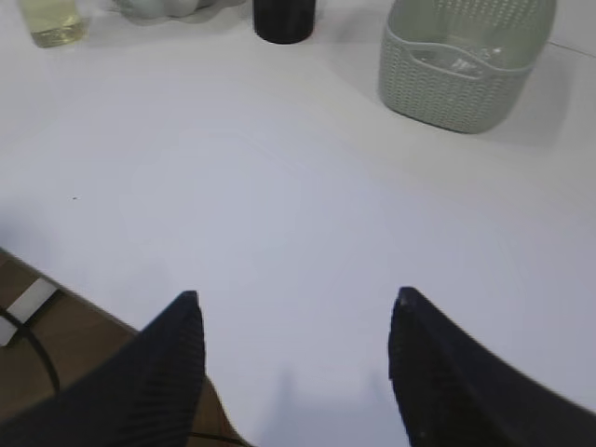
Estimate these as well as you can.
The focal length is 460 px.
left or right for the basket @ <465, 88>
right
how far forward must the claw go to be level with the basket @ <465, 88>
Measure in meters. Round it. Number only.
0.34
